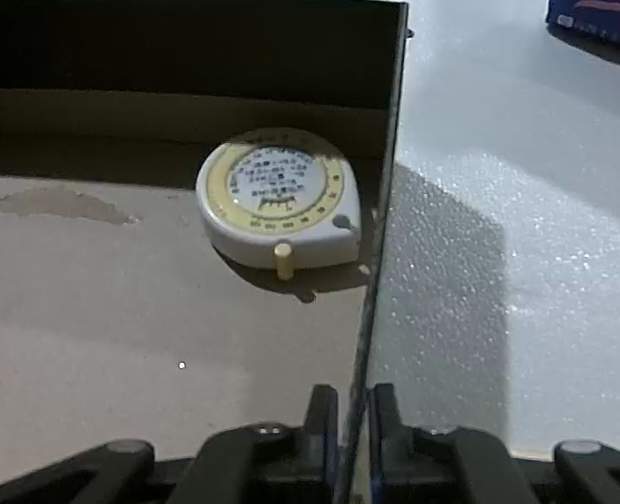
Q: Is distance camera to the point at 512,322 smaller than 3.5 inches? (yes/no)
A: No
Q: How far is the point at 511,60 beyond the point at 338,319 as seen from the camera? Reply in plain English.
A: The point at 511,60 is farther from the camera than the point at 338,319 by 3.1 inches.
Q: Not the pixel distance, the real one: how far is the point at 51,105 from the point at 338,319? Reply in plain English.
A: The point at 51,105 and the point at 338,319 sit about 5.7 inches from each other.
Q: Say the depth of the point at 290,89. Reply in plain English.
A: From the viewpoint of this photo, the point at 290,89 is 8.7 inches away.
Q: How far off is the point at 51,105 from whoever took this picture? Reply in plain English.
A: Looking through the camera, the point at 51,105 is about 9.6 inches away.
